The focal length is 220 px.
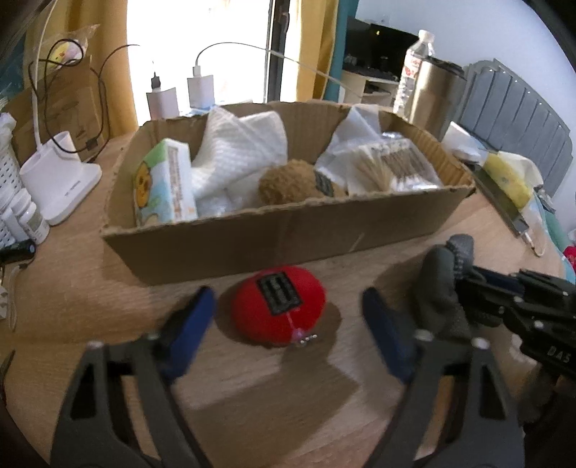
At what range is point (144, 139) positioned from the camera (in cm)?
14.0

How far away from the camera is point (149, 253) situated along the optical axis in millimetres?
93

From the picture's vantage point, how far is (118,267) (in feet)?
0.438

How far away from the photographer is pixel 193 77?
0.806ft

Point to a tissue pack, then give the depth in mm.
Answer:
[161,184], 103 mm

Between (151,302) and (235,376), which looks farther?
(151,302)

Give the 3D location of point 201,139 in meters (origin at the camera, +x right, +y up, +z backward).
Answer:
(-0.075, 0.082, -0.172)

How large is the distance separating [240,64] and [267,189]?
1.349 metres

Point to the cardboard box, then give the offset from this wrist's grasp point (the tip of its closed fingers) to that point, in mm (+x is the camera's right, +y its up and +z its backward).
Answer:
(251,237), offset (-16, 33, 27)

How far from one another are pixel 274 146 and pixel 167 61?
1344 mm

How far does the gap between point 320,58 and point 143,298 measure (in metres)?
1.037

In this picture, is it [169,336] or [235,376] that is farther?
[235,376]

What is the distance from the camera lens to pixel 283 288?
0.358ft

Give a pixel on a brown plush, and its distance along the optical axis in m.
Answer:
(288,182), 0.133 m

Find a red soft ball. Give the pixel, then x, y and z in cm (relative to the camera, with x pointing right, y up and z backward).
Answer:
(278, 310), at (-0.4, -3.7, -10.1)

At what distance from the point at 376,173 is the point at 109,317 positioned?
0.231 meters

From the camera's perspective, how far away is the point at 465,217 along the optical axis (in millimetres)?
204

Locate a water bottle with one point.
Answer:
(414, 68)

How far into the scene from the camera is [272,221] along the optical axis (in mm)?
96

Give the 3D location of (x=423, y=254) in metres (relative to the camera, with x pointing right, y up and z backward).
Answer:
(0.119, -0.019, -0.165)

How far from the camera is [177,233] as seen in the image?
0.085m
